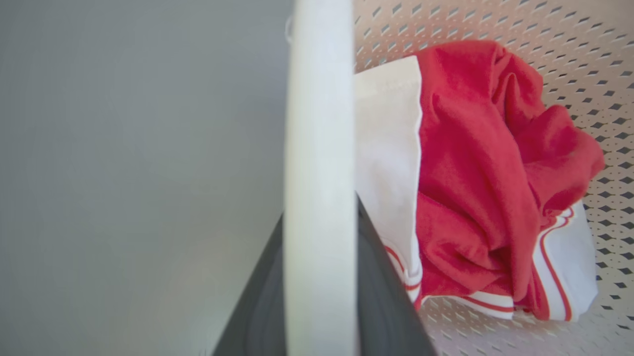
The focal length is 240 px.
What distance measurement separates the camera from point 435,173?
112mm

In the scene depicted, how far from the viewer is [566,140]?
0.116 metres

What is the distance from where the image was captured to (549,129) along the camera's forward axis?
0.391 ft

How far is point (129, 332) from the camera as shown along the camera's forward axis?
0.562 ft

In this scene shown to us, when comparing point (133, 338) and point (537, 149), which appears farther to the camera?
point (133, 338)

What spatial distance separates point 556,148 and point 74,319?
324 millimetres

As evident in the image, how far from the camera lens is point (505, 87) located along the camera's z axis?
0.134m

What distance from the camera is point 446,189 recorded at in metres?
0.109

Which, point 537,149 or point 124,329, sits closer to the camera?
point 537,149

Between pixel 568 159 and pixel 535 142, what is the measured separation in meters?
0.018

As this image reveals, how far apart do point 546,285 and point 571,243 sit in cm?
3.6

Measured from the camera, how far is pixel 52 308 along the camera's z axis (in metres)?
0.163

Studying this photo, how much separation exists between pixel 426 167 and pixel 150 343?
227 millimetres

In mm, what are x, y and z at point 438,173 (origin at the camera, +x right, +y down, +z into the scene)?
(57, 2, 111)

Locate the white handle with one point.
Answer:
(319,148)

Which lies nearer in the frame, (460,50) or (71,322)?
(460,50)

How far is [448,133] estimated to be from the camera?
0.362 feet

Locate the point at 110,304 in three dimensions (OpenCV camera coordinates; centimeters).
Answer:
(-15.1, 9.9, 17.1)
